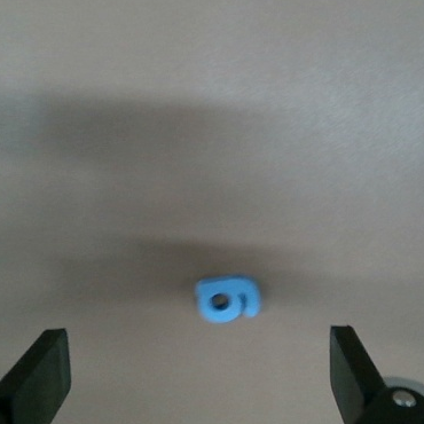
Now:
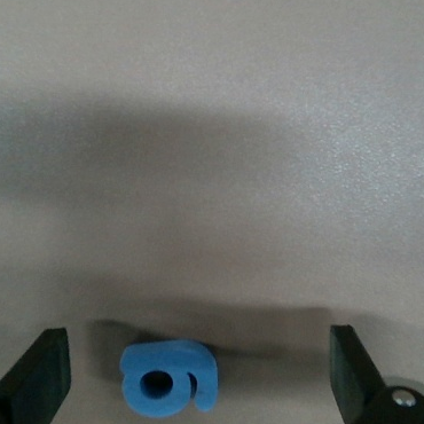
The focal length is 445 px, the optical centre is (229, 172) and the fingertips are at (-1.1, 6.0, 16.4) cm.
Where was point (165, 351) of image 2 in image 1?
[224, 281]
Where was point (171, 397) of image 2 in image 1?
[229, 309]
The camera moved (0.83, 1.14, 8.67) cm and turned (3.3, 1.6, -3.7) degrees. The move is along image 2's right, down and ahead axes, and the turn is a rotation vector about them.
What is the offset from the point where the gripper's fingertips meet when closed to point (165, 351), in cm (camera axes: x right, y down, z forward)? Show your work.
In image 1: (224, 281)
Lens distortion: small
Without the rotation = (224, 281) rotated by (-3.3, -1.6, 3.7) degrees = (203, 308)
Disparity in y = 308 - 351 = -43 px
Pixels from centre = 308 - 172 = 136 px
Depth = (focal length * move down - pixels from centre * move ahead) / disparity = (445 * 1.14 - 136 * 8.67) / (-43) = (507.3 - 1179.12) / (-43) = -671.82 / (-43) = 15.6 cm
Right of the camera = (x - centre x) * depth / focal length = (165 - 229) * 15.6 / 445 = -2.2 cm
Down from the camera = (y - centre y) * depth / focal length = (351 - 172) * 15.6 / 445 = 6.3 cm
From the fingertips = (right, down, depth) - fingertips = (-2.2, 6.3, 15.6) - (-1.1, 6.0, 16.4) = (-1.1, 0.3, -0.8) cm
Between the fingers? yes
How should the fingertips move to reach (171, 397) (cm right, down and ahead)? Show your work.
In image 1: (229, 309)
Lens distortion: small
Without the rotation = (229, 309) rotated by (-3.3, -1.6, 3.7) degrees = (207, 337)
Disparity in y = 337 - 397 = -60 px
Pixels from centre = 337 - 172 = 165 px
Depth = (focal length * move down - pixels from centre * move ahead) / disparity = (445 * 1.14 - 165 * 8.67) / (-60) = (507.3 - 1430.55) / (-60) = -923.25 / (-60) = 15.4 cm
Right of the camera = (x - centre x) * depth / focal length = (171 - 229) * 15.4 / 445 = -2.0 cm
Down from the camera = (y - centre y) * depth / focal length = (397 - 172) * 15.4 / 445 = 7.8 cm
From the fingertips = (right, down, depth) - fingertips = (-2.0, 7.8, 15.4) - (-1.1, 6.0, 16.4) = (-0.9, 1.8, -1.0) cm
Between the fingers? maybe
